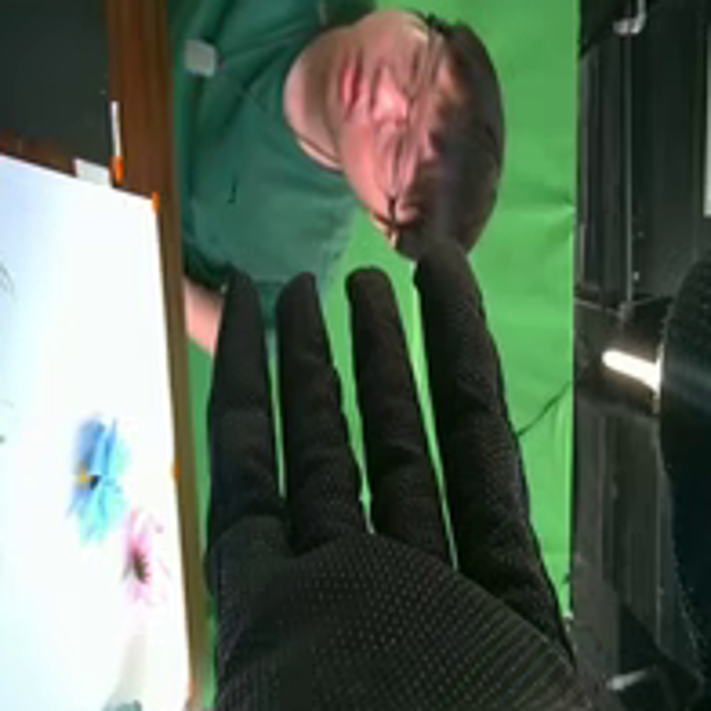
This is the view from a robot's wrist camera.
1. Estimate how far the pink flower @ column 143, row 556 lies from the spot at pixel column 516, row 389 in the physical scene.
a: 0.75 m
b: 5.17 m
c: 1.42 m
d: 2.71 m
c
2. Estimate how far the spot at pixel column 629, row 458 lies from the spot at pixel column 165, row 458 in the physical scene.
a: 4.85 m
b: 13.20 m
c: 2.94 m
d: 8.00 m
c
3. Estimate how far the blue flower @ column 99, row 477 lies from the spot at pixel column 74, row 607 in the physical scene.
0.05 m
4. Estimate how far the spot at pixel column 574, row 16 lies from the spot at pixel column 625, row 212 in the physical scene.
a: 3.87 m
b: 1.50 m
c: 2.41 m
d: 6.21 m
b
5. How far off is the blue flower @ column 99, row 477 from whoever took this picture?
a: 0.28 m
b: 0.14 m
a
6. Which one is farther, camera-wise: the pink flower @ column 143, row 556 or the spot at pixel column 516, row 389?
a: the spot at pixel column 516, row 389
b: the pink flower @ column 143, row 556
a
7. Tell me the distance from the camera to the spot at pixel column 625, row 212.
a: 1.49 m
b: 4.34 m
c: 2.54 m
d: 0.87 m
c
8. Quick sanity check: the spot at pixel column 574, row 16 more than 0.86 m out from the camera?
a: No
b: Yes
b
